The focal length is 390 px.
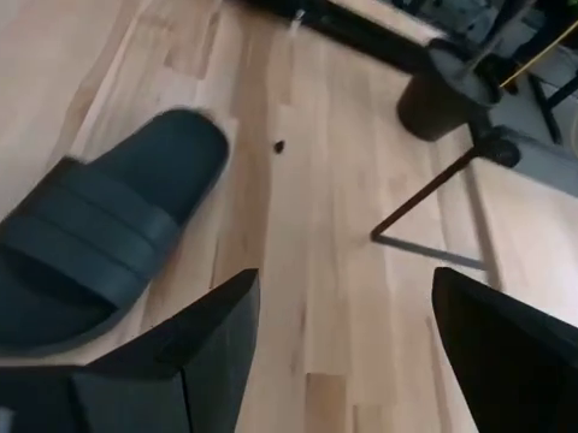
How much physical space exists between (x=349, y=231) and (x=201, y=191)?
0.16 m

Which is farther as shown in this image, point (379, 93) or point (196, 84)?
point (379, 93)

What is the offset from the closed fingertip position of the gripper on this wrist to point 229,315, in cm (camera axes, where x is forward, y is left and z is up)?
(-2.9, 3.0, -0.1)

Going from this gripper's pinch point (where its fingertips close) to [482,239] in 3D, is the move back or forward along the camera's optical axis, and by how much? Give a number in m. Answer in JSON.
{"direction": "forward", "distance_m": 0.159}

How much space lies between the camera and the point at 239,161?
1.300 feet

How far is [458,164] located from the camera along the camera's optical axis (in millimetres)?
308

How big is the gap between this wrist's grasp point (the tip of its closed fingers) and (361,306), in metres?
0.27

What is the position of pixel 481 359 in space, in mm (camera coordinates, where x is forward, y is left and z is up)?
(79, -40, -30)

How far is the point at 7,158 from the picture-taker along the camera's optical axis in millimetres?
310

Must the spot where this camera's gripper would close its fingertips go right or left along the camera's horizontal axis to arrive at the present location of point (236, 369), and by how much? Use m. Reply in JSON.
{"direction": "left", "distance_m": 0.029}

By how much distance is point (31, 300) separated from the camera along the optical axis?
0.25m

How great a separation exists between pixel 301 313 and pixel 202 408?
0.28 m

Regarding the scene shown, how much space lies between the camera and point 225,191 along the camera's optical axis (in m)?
0.37

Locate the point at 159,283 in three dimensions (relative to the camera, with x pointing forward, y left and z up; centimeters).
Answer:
(30.7, 9.9, -5.1)

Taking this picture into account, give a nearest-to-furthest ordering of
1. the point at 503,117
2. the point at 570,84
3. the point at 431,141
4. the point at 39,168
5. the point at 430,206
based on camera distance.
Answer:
1. the point at 39,168
2. the point at 430,206
3. the point at 431,141
4. the point at 503,117
5. the point at 570,84

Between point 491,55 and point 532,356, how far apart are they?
3309mm

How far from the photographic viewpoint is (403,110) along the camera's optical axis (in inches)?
21.08

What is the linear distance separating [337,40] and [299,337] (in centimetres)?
44.8

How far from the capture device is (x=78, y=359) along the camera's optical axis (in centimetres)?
26.3

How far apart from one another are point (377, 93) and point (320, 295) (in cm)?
33.5

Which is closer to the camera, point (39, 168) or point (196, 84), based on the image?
point (39, 168)

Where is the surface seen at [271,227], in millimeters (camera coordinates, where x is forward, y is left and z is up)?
(372, 16, -11)

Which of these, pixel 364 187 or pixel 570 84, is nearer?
pixel 364 187

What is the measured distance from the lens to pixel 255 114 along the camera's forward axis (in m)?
0.44

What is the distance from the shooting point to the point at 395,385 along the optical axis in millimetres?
341

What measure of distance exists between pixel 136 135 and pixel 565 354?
0.33m

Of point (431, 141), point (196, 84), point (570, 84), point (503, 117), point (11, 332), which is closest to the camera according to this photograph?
point (11, 332)
